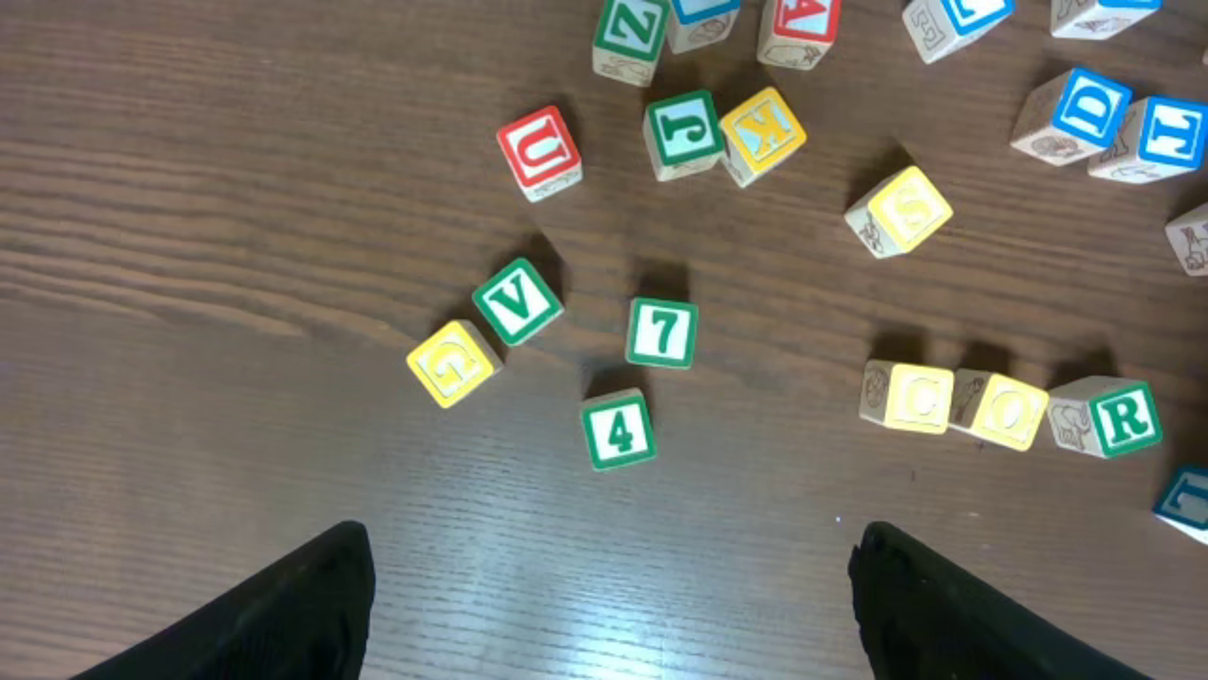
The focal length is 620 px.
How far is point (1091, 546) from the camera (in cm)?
31.7
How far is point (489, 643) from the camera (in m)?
0.314
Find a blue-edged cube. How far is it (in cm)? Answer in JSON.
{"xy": [1067, 125], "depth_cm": 28.1}
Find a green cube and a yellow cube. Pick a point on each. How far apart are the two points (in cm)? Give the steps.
Green cube: pixel (518, 303), depth ≈ 28.0 cm
Yellow cube: pixel (455, 361), depth ≈ 28.0 cm
Offset across the image ≈ 3.9 cm
Depth offset = 28.0 - 28.0 = 0.0 cm
Total distance = √(offset across the image² + depth offset²) = √(3.9² + 0.0²) = 3.9 cm
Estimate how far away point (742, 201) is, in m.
0.310
